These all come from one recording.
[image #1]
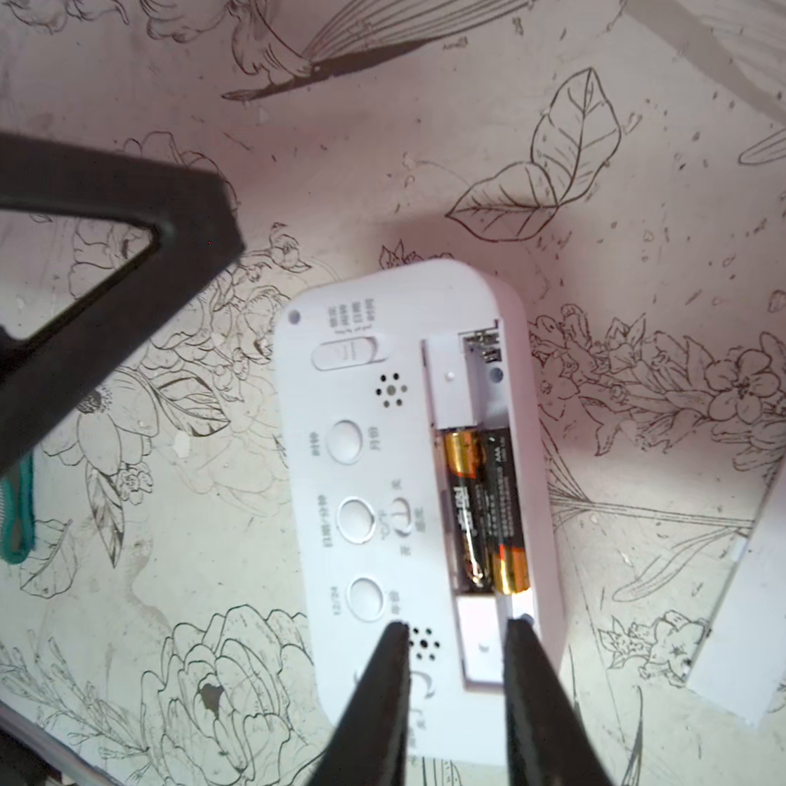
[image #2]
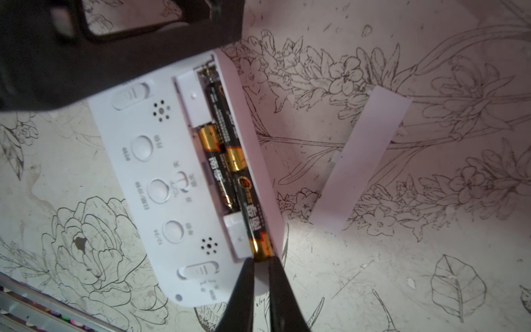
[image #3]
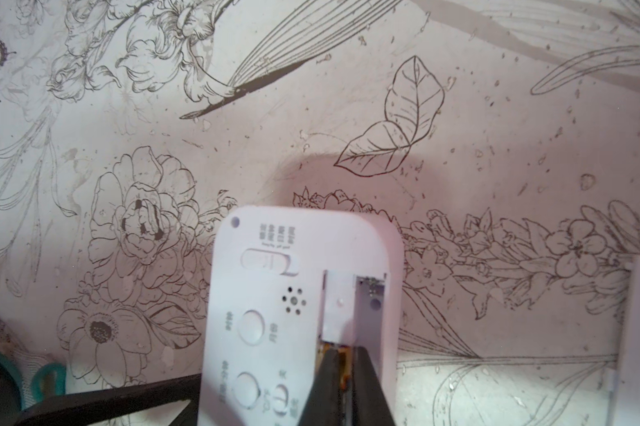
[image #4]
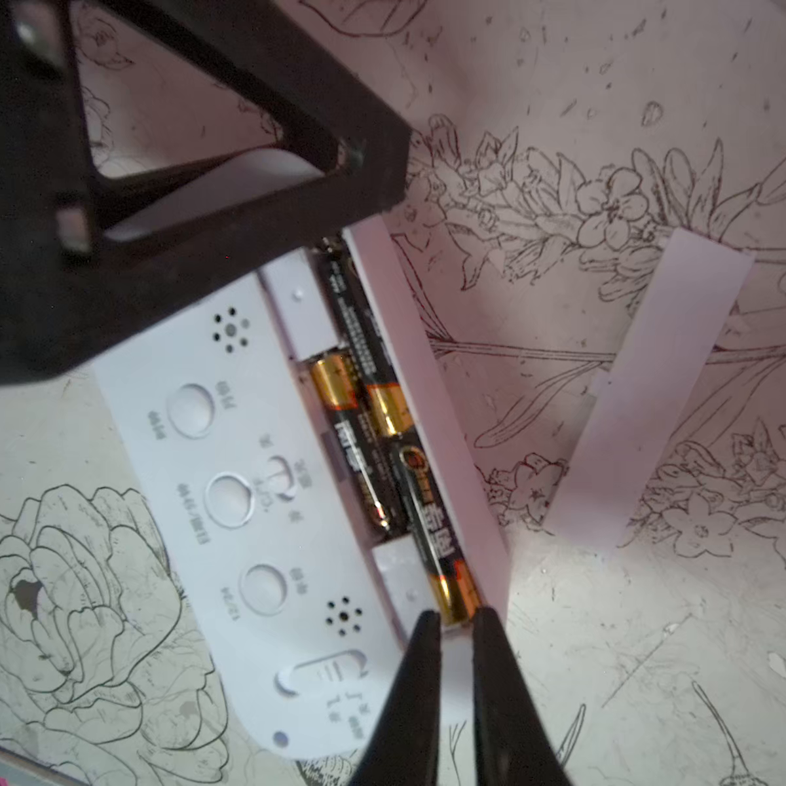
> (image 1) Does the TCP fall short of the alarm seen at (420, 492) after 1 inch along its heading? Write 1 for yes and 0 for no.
1
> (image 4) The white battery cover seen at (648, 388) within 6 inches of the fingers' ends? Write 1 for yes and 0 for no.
1
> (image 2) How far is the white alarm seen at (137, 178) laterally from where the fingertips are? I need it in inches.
2.7 left
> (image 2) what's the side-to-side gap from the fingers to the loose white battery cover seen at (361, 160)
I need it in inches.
2.6 right
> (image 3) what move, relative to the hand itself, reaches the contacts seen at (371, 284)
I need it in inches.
0.4 right, 0.8 up, 0.7 forward
